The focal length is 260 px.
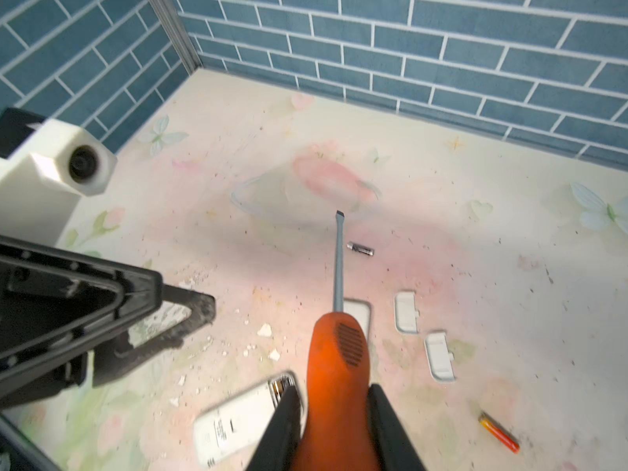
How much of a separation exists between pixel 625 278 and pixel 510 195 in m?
0.180

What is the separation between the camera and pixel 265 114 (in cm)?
59.9

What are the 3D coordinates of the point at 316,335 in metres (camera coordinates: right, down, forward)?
(0.001, 0.034, 0.094)

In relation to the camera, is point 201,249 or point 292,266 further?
point 201,249

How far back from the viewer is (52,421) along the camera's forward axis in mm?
373

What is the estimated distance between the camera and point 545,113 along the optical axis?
0.435 m

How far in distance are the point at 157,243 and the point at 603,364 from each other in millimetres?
673

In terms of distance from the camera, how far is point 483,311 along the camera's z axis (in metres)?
0.350

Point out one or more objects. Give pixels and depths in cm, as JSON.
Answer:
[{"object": "orange-gold battery", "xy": [500, 436], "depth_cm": 27.9}, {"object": "screwdriver", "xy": [338, 358], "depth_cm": 8.5}]

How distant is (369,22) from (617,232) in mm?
505

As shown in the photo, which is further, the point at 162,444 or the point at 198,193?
the point at 198,193

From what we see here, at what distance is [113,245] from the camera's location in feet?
1.632

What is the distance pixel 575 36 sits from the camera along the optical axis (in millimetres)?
350

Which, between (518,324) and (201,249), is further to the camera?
(201,249)

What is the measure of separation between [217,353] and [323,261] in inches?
7.75

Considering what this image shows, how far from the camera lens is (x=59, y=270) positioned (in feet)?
0.331

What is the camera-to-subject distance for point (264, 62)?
0.653m

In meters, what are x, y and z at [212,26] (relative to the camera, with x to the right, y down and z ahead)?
(-0.231, -0.451, 0.648)
